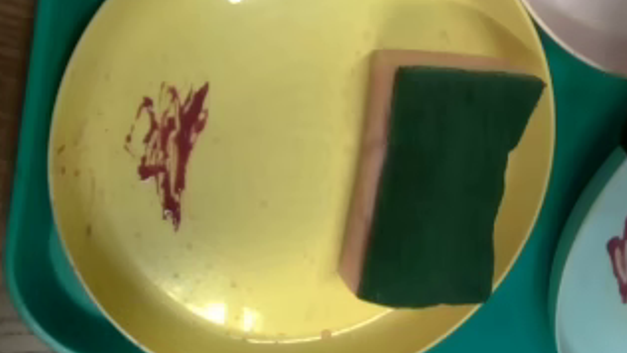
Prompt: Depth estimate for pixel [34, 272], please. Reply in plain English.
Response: 23.5 cm or so.

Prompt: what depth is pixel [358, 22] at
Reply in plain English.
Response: The camera is 24.2 cm from pixel [358, 22].

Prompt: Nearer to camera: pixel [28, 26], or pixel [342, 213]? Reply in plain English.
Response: Pixel [28, 26] is the nearer one.

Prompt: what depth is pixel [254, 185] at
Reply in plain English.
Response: That's 25.1 cm.

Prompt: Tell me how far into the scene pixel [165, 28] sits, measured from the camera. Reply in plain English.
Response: I'd say 22.5 cm.

